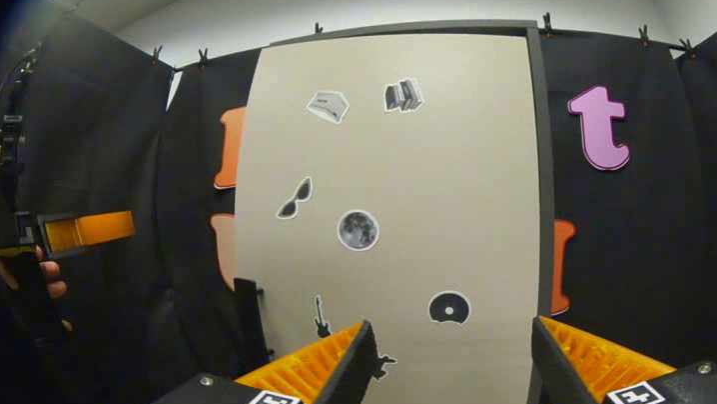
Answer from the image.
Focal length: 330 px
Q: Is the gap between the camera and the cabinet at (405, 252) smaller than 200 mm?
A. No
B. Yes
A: A.
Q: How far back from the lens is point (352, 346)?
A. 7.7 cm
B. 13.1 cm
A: B.
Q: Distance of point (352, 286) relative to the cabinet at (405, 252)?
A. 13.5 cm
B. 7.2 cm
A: B.
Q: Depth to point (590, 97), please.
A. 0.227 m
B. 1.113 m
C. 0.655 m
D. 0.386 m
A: C.
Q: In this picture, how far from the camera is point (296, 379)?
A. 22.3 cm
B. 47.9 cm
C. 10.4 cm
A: C.
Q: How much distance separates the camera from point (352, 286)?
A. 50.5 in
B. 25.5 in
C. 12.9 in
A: C.
